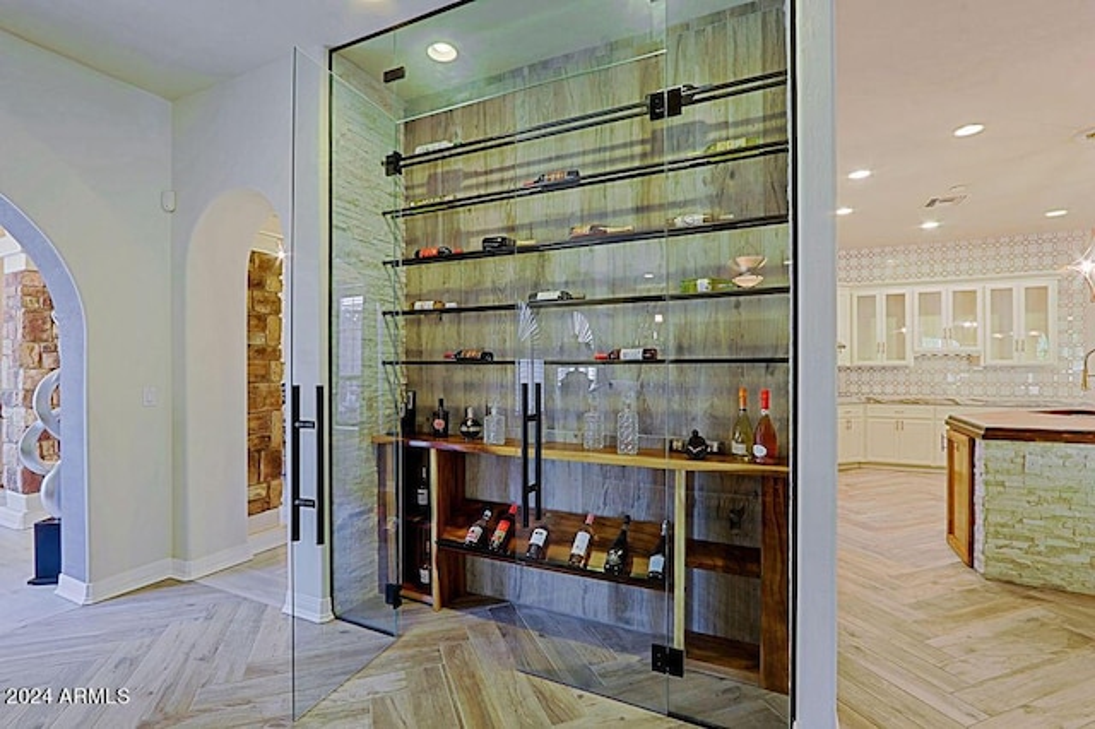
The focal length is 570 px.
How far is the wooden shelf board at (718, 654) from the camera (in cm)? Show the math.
Endpoints: (685, 647), (759, 665)
Real size ≈ 32.6 cm
Apparent size = √((759 − 685)² + (665 − 647)²) = 76 px
Depth = focal length × real size / apparent size = 570 × 32.6 / 76 = 244.5 cm
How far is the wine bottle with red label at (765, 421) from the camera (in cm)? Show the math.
Endpoints: (766, 388), (765, 463)
Real size ≈ 31.8 cm
Apparent size = √((766 − 765)² + (463 − 388)²) = 75 px
Depth = focal length × real size / apparent size = 570 × 31.8 / 75 = 241.7 cm
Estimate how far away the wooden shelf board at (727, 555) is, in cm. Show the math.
Endpoints: (686, 553), (760, 563)
Real size ≈ 32.1 cm
Apparent size = √((760 − 686)² + (563 − 553)²) = 75 px
Depth = focal length × real size / apparent size = 570 × 32.1 / 75 = 244.0 cm
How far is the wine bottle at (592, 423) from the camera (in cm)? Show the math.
Endpoints: (592, 396), (592, 450)
Real size ≈ 27.7 cm
Apparent size = 450 − 396 = 54 px
Depth = focal length × real size / apparent size = 570 × 27.7 / 54 = 292.4 cm
